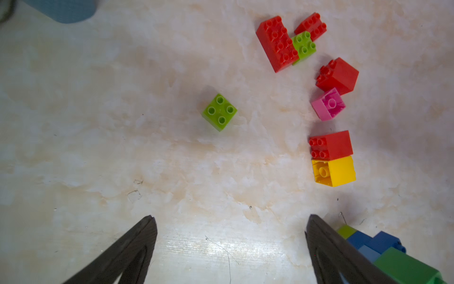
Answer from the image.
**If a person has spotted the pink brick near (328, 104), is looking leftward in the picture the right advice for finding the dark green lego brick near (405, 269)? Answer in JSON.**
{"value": "no"}

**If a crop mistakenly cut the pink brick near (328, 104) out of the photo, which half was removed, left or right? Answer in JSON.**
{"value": "right"}

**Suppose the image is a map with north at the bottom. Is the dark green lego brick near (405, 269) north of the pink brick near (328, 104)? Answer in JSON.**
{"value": "yes"}

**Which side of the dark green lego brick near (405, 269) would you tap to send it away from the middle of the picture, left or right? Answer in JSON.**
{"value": "left"}

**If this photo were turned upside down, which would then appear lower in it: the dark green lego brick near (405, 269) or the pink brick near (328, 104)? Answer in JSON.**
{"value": "the pink brick"}

